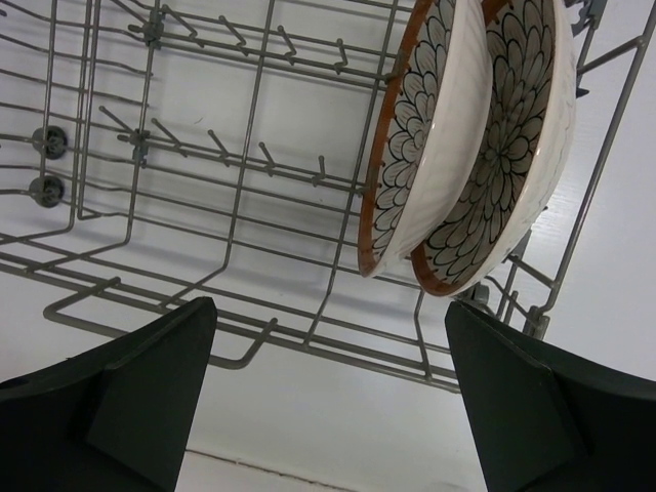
What's nearer the fingertips, the cream petal plate at (520, 132) or the dish rack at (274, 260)? -> The cream petal plate.
